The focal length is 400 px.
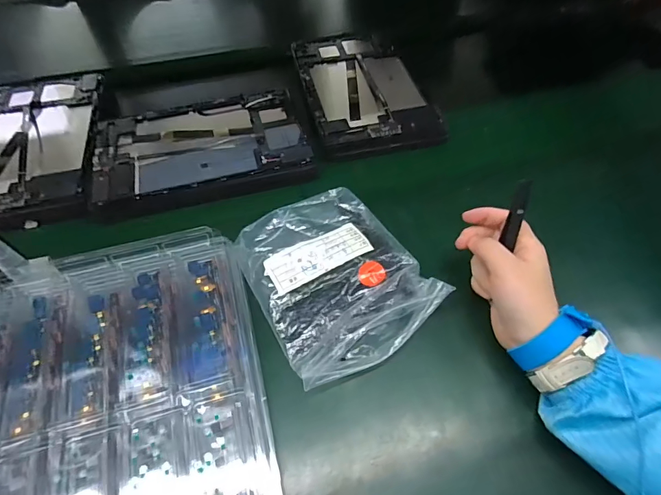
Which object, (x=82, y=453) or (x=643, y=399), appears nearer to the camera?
(x=643, y=399)

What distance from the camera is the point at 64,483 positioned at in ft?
0.845

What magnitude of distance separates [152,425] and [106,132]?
0.349 m

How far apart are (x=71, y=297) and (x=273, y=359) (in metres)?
0.172

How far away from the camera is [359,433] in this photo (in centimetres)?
29.6

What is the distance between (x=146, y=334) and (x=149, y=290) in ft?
0.128

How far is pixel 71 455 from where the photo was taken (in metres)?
0.267

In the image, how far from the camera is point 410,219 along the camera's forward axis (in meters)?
0.417

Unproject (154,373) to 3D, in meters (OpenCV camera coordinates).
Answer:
(-0.130, 0.094, 0.301)

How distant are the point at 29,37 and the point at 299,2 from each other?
77.1 centimetres

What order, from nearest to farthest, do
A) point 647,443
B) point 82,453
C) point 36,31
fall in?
point 647,443 < point 82,453 < point 36,31

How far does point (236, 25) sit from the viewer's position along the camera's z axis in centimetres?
98.6

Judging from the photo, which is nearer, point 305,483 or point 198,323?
point 305,483

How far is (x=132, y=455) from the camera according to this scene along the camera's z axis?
266 millimetres

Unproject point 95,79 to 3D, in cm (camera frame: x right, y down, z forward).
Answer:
(-30.7, -22.1, 53.5)

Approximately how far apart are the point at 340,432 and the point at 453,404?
0.300 ft

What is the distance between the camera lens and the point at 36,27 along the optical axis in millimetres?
1146

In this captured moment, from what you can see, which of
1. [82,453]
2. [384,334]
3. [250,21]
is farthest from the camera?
[250,21]

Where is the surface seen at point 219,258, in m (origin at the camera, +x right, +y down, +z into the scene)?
(-0.096, 0.010, 0.351)

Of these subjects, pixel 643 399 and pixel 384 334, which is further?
pixel 384 334

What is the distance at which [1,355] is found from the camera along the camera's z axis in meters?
0.309

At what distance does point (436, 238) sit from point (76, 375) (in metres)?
0.327

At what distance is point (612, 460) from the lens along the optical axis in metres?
0.252
